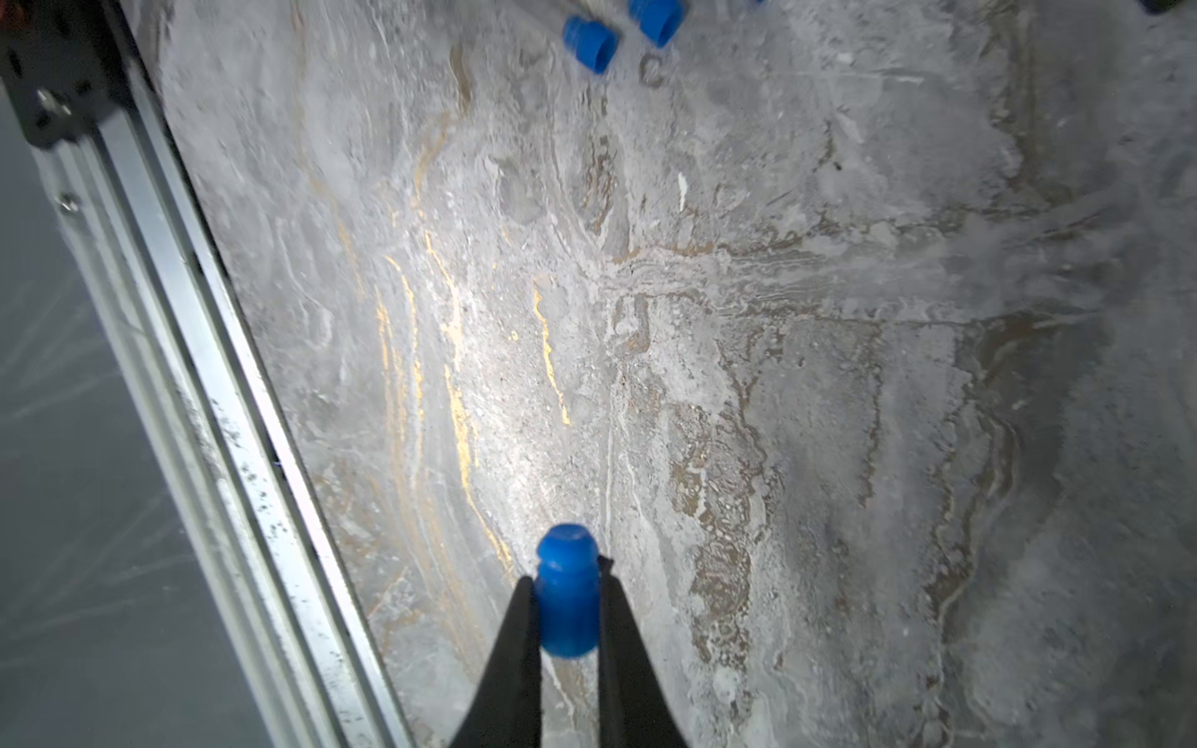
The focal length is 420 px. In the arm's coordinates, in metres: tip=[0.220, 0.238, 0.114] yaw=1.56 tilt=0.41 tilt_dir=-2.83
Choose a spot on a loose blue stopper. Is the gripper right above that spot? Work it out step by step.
Loose blue stopper: at (567, 599)
Spot straight below the gripper: (583, 605)
Error right in the picture ≈ -0.002 m
Error up in the picture ≈ 0.008 m
Picture right, in the arm's axes = (cos(yaw), sin(yaw)) = (cos(1.56), sin(1.56)) = (0.011, 1.000)
Picture up, in the arm's axes = (-sin(yaw), cos(yaw)) = (-1.000, 0.011)
Move = error right × picture right + error up × picture up = -0.002 × (0.011, 1.000) + 0.008 × (-1.000, 0.011) = (-0.008, -0.002) m
Goal = tip + move = (0.220, 0.238) + (-0.008, -0.002) = (0.212, 0.236) m
Distance to move = √((-0.008)² + (-0.002)²) = 0.008 m
Lined up (within 0.02 m)? 0.008 < 0.02, so yes
